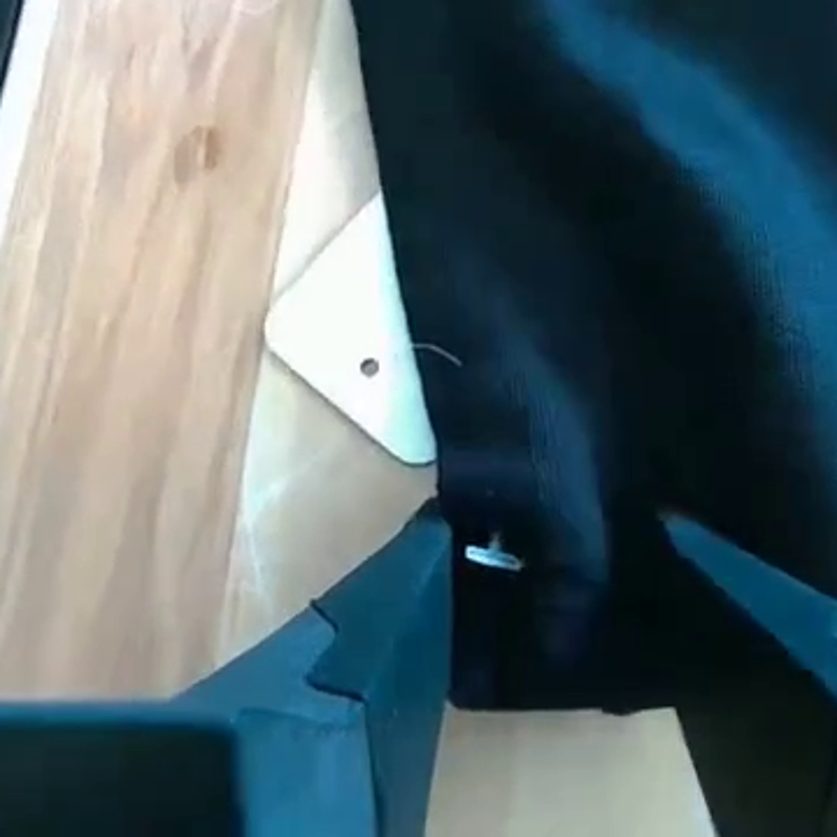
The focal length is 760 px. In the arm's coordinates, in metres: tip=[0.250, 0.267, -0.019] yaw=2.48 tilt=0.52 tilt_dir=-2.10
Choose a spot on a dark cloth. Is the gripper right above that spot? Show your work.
Dark cloth: pixel (812, 235)
Where the gripper would land: (563, 547)
Gap right in the image ≈ 0.040 m
Gap up in the image ≈ 0.048 m
Image right, in the arm's axes = (cos(yaw), sin(yaw)) = (cos(2.48), sin(2.48)) = (-0.789, 0.614)
Image up, in the arm's axes = (-sin(yaw), cos(yaw)) = (-0.614, -0.789)
Move = gap right × image right + gap up × image up = 0.040 × (-0.789, 0.614) + 0.048 × (-0.614, -0.789) = (-0.061, -0.013) m
Goal = tip + move = (0.250, 0.267) + (-0.061, -0.013) = (0.189, 0.254) m
Length of the move = √((-0.061)² + (-0.013)²) = 0.062 m
Lined up (within 0.02 m)? 0.062 ≥ 0.02, so no
